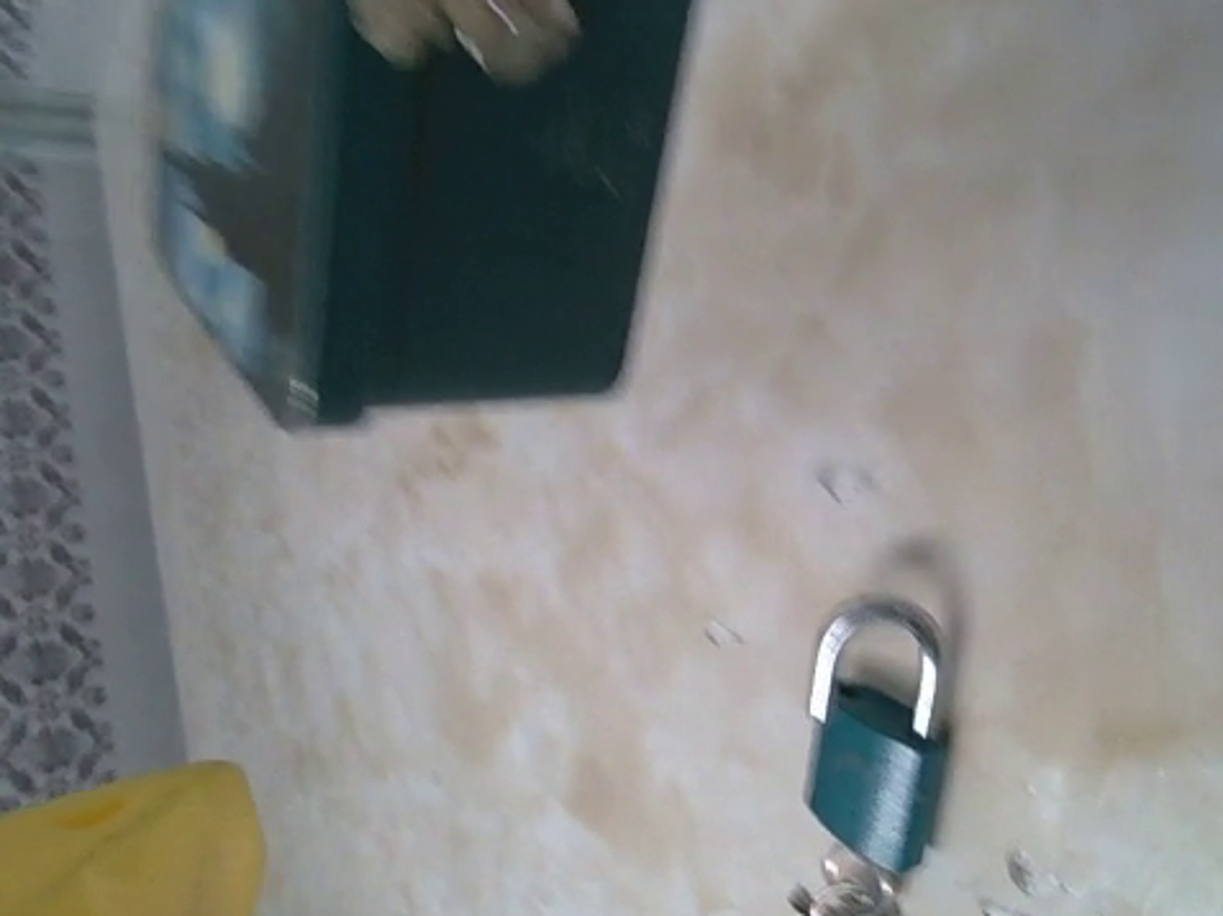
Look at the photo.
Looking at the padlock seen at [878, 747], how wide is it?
2.3 centimetres
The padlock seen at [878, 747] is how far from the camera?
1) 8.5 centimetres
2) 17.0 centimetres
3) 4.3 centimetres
2
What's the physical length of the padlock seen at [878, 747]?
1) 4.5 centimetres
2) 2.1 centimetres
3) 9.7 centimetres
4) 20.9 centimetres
1
